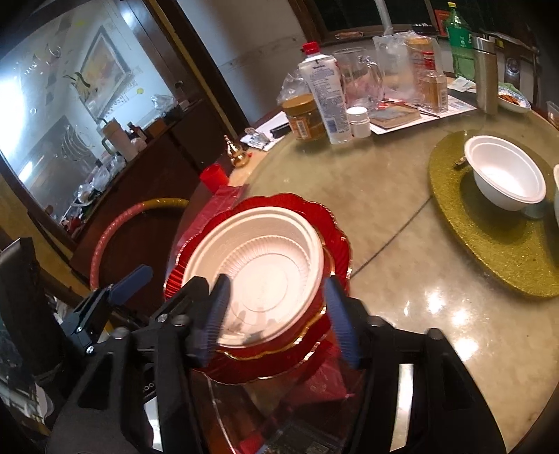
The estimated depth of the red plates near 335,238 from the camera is 0.176 m.
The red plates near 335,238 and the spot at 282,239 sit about 0.065 m from each other.
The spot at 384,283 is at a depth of 0.206 m.
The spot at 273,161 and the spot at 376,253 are 0.295 m apart.
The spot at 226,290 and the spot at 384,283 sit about 0.172 m from each other.
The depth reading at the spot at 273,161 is 0.438 m.
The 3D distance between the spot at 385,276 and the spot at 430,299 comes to 0.059 m.
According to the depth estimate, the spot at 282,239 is 0.224 m from the camera.
